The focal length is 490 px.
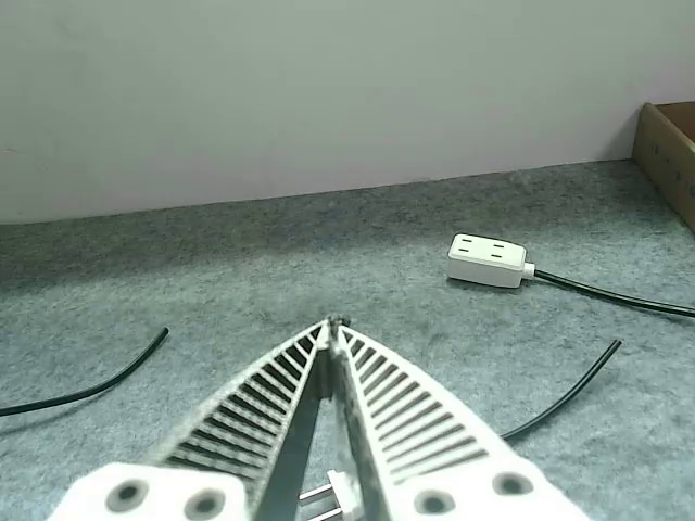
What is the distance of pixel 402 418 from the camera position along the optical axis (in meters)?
0.10

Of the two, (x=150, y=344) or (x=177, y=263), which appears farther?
(x=177, y=263)

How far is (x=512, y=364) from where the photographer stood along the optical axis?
0.904ft

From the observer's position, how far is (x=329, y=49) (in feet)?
1.31

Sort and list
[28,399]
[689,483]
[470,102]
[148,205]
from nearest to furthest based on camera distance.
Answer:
[689,483] → [28,399] → [470,102] → [148,205]

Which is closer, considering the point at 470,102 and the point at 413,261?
the point at 413,261

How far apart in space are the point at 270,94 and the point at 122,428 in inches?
11.24

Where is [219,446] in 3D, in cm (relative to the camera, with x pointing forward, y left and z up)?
(8.9, 2.3, -3.4)

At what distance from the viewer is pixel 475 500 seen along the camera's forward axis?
2.79 inches

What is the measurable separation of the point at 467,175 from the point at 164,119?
281 mm

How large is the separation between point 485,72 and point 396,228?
0.491 feet

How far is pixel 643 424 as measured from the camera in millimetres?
234

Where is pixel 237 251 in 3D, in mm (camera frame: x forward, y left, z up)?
(410, 92, 7)

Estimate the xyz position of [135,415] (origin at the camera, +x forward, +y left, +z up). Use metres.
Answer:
(0.281, 0.121, -0.089)

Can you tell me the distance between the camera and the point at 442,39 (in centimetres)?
39.5

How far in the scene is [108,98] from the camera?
1.400 ft

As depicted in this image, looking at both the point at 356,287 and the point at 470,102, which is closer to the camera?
the point at 356,287

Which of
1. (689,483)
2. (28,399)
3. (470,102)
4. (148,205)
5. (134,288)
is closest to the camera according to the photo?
(689,483)

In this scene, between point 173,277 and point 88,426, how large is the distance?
137 mm

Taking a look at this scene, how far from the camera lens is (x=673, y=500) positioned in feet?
0.67

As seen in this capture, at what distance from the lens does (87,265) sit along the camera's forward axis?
0.42 metres

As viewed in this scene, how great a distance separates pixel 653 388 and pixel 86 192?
49.0 cm

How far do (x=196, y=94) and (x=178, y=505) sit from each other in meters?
0.41
